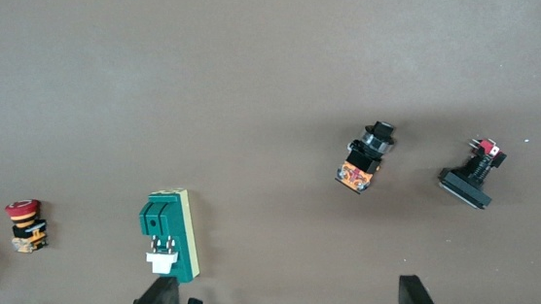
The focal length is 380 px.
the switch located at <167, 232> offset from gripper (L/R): Left 6.5 inches
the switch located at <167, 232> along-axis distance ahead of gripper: 11.3 inches
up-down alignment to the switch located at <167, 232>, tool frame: Down 2.8 inches
